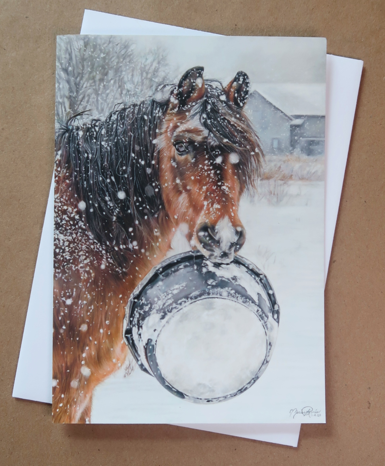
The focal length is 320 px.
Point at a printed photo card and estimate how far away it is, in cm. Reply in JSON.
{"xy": [189, 231], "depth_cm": 14.7}
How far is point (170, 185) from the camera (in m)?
0.146
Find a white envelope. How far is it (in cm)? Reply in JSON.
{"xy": [42, 277], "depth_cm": 15.1}
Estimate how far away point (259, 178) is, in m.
0.147
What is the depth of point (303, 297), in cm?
14.8
